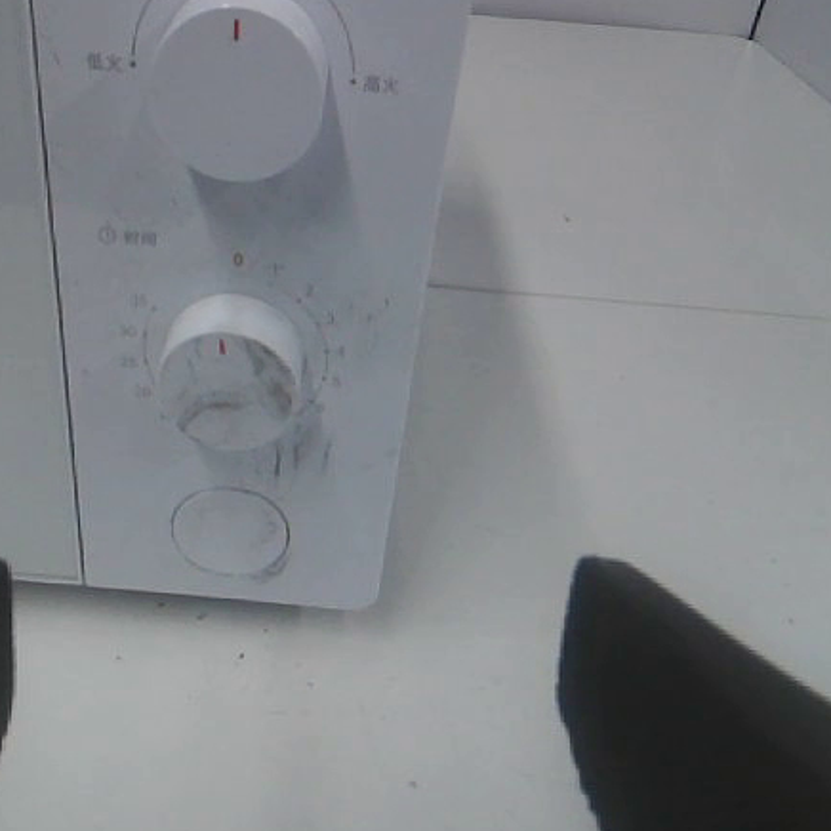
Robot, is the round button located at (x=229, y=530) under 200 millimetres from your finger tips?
Yes.
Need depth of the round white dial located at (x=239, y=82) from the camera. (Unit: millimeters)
195 millimetres.
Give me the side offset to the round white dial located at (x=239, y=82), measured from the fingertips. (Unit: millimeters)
Left by 9 millimetres.
